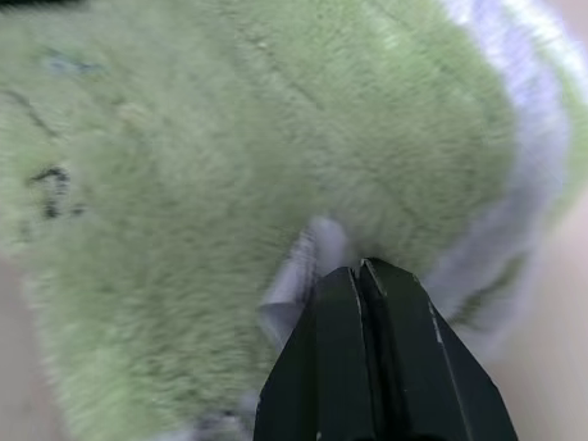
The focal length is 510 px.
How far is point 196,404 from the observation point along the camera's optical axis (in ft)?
0.25

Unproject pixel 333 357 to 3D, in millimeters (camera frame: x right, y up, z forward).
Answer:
(5, -18, 64)

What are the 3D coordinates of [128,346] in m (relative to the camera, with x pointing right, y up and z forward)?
(-0.026, -0.020, 0.080)

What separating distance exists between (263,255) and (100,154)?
36 millimetres

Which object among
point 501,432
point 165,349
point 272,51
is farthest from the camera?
point 272,51

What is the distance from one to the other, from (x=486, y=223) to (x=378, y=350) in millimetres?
38

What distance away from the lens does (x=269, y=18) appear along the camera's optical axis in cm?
11.2

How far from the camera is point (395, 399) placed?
2.37 inches

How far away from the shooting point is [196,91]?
10.5 centimetres

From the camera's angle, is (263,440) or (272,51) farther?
(272,51)

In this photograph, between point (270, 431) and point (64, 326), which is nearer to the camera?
point (270, 431)

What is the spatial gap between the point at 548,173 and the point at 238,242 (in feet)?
0.20

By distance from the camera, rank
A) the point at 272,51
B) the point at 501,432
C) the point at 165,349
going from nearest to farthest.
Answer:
the point at 501,432 → the point at 165,349 → the point at 272,51

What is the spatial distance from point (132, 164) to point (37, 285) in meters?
0.03

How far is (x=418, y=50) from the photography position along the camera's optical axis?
104 millimetres

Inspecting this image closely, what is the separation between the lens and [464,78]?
0.10 meters

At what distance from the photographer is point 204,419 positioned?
2.99 inches

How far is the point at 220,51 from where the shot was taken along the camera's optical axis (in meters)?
0.11

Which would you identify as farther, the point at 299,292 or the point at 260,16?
the point at 260,16

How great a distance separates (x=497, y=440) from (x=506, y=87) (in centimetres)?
6.9

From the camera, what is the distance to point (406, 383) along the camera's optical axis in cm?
6.0

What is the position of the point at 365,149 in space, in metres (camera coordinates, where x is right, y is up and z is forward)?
(0.014, 0.014, 0.098)

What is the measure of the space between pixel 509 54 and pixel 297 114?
0.146ft
